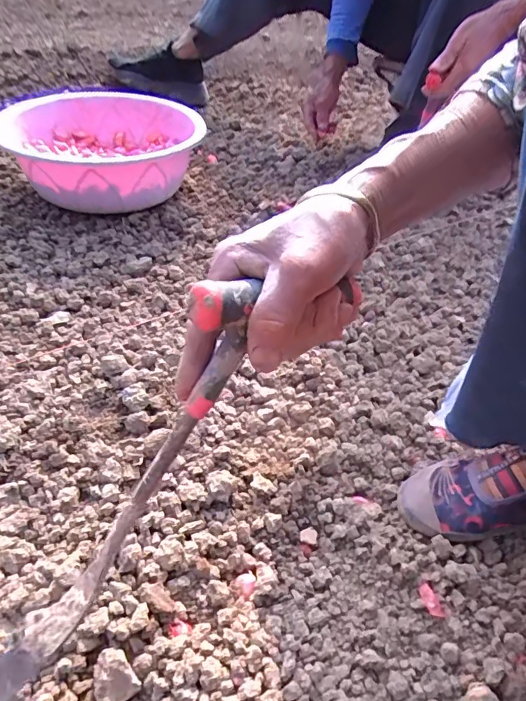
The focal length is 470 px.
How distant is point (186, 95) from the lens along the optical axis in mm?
1427

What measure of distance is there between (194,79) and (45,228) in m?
0.85

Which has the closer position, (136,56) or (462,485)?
(462,485)

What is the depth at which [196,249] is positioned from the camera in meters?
0.81

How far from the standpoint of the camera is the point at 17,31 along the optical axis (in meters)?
2.11

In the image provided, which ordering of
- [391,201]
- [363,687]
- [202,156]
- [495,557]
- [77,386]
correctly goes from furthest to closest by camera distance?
1. [202,156]
2. [77,386]
3. [495,557]
4. [363,687]
5. [391,201]

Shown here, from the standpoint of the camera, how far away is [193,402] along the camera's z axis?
27.5 centimetres

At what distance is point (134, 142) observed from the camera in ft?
3.46

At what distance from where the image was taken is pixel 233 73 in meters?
1.62

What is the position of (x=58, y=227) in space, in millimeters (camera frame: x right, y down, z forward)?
(-364, -218, 839)

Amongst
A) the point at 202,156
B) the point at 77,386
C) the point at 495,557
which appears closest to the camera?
the point at 495,557

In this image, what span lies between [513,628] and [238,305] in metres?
0.38

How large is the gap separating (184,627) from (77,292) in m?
0.49

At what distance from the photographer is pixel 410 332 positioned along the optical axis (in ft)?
2.33

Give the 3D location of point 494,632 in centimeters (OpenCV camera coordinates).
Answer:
(19.7, 24.0, 39.9)

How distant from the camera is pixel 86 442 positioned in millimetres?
501

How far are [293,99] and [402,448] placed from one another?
139.3 centimetres

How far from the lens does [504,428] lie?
35.8 centimetres

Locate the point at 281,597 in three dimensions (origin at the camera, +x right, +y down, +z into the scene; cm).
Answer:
(1.6, 22.0, 41.5)

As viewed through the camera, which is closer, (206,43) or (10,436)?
(10,436)

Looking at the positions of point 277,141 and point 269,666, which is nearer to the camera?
point 269,666

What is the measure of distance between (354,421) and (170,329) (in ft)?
0.93

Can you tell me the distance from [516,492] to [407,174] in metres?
0.32
